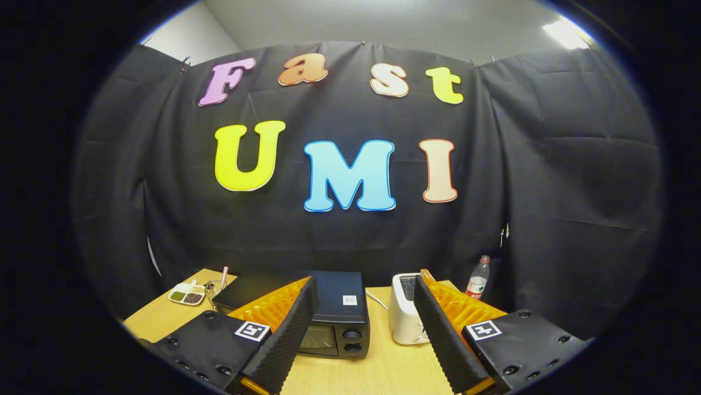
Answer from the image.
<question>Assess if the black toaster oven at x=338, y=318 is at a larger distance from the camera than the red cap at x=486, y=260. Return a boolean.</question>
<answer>false</answer>
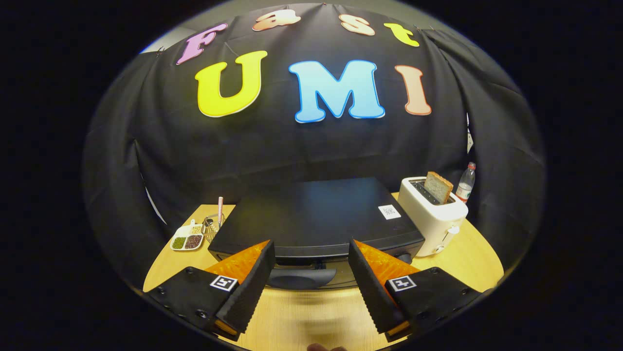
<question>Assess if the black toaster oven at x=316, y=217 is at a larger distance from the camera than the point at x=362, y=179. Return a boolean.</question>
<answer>false</answer>
